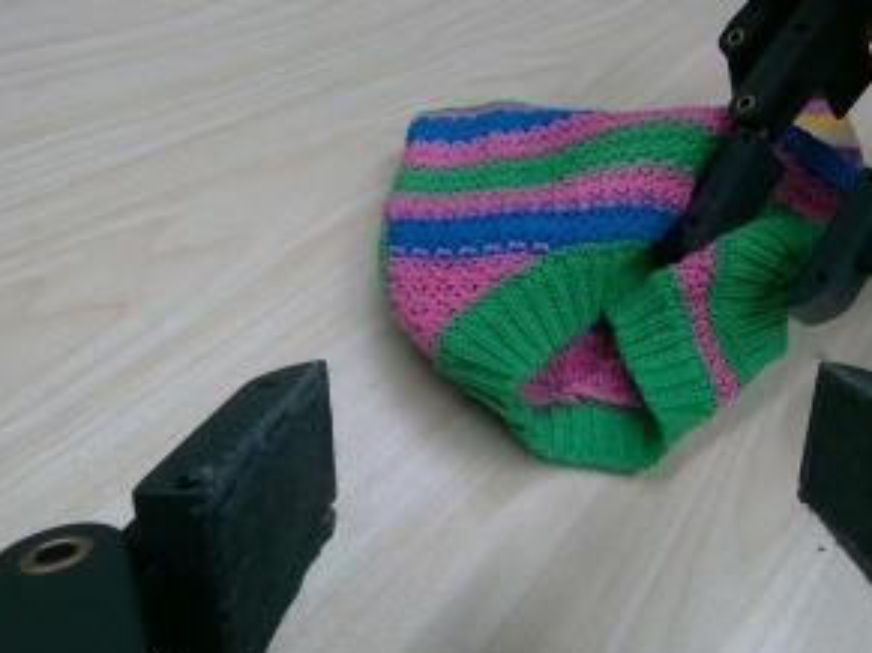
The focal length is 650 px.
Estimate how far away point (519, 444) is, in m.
0.173
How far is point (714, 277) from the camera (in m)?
0.178
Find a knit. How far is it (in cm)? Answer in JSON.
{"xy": [603, 345], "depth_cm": 18.4}
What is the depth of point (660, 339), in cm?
17.5
